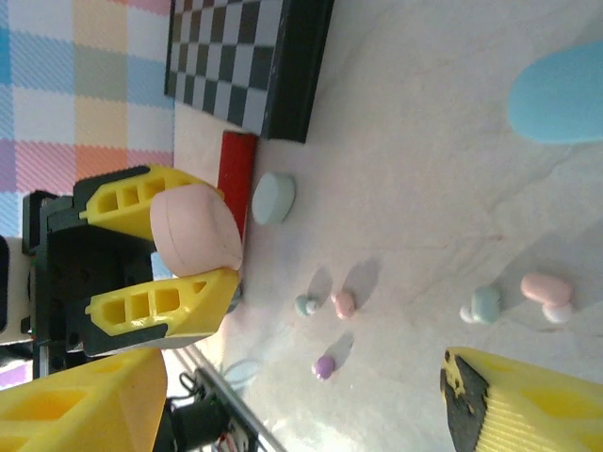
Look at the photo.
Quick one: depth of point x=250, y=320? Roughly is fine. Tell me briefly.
From the lens, point x=250, y=320 is about 47 centimetres away.
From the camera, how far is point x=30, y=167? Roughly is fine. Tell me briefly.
From the lens, point x=30, y=167 is about 63 centimetres away.
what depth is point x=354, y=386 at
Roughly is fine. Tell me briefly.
Point x=354, y=386 lies at roughly 32 centimetres from the camera.
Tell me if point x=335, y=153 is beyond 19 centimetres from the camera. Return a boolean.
True
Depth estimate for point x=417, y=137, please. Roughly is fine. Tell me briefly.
Point x=417, y=137 has a depth from the camera of 26 centimetres.
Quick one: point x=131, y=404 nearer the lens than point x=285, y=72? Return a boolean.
True
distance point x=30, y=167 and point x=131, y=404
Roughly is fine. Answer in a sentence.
The segment joining point x=30, y=167 and point x=131, y=404 has a length of 71 centimetres.
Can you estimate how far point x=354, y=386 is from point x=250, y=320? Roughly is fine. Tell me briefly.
Point x=250, y=320 and point x=354, y=386 sit about 19 centimetres from each other.
